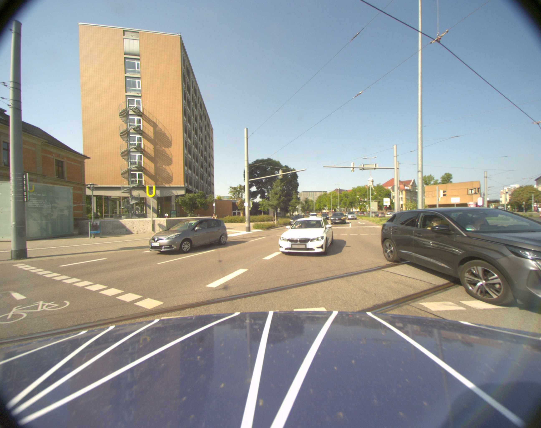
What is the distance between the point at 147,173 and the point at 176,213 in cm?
1013

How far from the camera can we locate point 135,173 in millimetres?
37469

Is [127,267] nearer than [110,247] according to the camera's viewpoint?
Yes

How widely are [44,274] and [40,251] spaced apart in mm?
6407

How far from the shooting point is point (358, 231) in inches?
650

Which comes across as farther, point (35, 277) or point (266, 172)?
point (266, 172)

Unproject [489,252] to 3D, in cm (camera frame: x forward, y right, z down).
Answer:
(307, 353, 59)

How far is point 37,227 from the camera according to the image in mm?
13996

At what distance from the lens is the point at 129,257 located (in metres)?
9.10

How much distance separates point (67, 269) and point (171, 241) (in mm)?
3497

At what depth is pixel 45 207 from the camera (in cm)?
1450

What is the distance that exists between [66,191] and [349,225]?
2869cm

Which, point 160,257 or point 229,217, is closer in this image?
point 160,257

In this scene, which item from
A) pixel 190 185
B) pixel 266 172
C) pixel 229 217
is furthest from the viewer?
pixel 266 172

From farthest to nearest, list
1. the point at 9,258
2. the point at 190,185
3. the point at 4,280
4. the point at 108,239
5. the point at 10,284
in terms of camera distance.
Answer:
the point at 190,185 > the point at 108,239 > the point at 9,258 > the point at 4,280 > the point at 10,284

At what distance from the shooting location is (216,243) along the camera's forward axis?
10685 millimetres

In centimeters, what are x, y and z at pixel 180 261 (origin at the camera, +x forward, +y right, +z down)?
(772, -368, 183)

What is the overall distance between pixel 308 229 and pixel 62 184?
111 feet

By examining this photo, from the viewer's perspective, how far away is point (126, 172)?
37.0m

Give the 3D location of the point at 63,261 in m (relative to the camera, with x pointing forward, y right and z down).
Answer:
(8.48, -9.28, 2.03)

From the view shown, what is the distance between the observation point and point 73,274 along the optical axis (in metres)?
6.20

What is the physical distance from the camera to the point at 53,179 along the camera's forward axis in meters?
24.0

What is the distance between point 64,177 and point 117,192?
1146 centimetres
